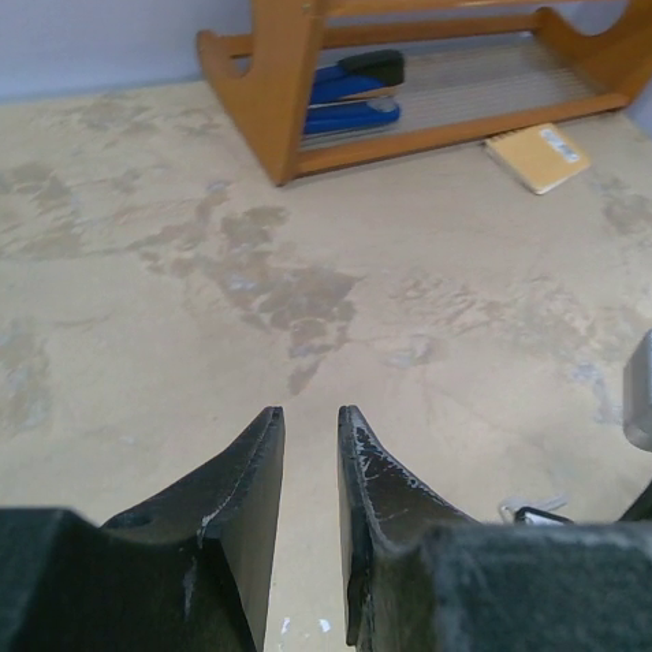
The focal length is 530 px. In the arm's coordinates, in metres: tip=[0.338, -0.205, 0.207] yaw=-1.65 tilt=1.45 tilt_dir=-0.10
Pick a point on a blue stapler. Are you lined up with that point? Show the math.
Blue stapler: pixel (338, 111)
Going straight down, the gripper lands at: (255, 562)
Error right in the picture: about 0.040 m
Error up in the picture: about 0.394 m
Picture right, in the arm's axes = (cos(yaw), sin(yaw)) = (cos(-1.65), sin(-1.65)) = (-0.079, -0.997)
Picture up, in the arm's axes = (-sin(yaw), cos(yaw)) = (0.997, -0.079)
Move = error right * picture right + error up * picture up = 0.040 * (-0.079, -0.997) + 0.394 * (0.997, -0.079) = (0.390, -0.071) m
Goal = tip + move = (0.338, -0.205) + (0.390, -0.071) = (0.728, -0.276) m
Distance to move = sqrt(0.390^2 + (-0.071)^2) = 0.396 m
Lined up (within 0.02 m)? 0.396 >= 0.02, so no
